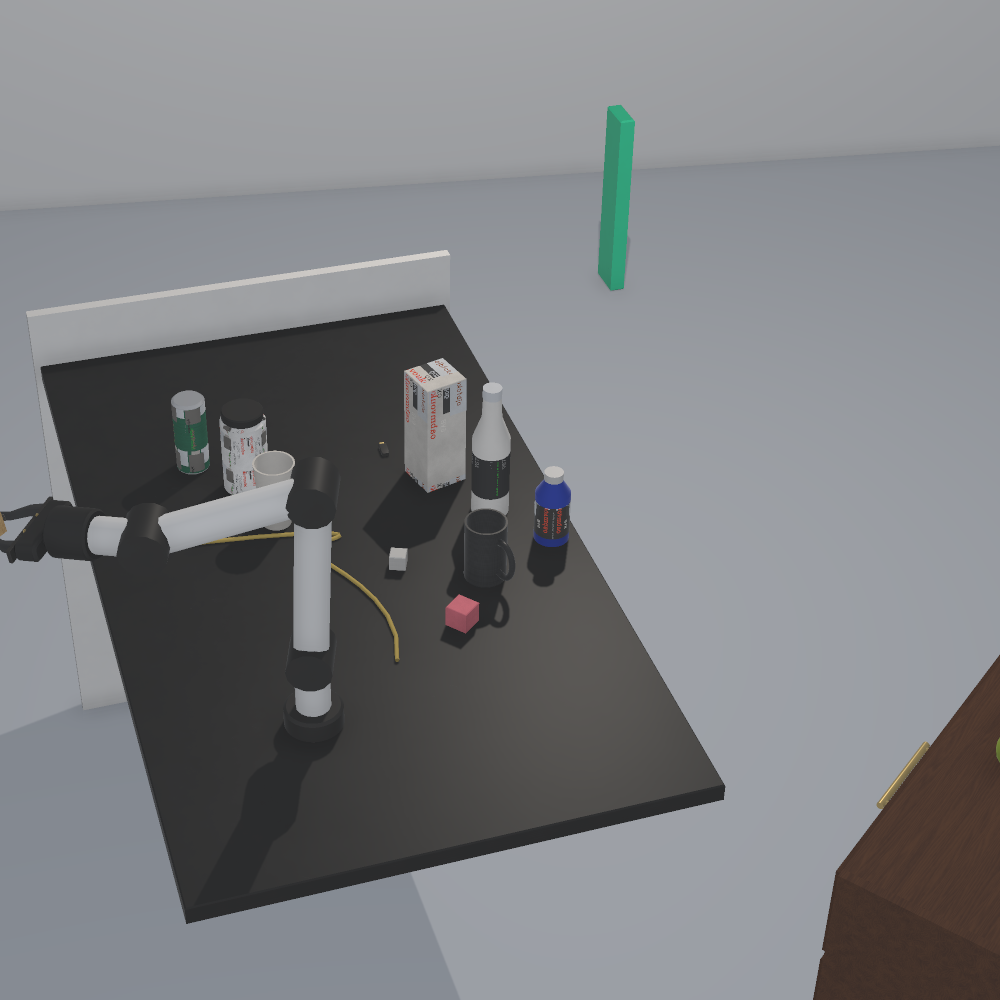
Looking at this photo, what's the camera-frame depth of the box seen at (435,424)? 10.3 ft.
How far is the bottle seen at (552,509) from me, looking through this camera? 10.0 ft.
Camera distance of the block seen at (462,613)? 9.5 ft.
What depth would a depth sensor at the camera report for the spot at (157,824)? 12.2 ft.
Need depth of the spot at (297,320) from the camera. 11.8 ft.
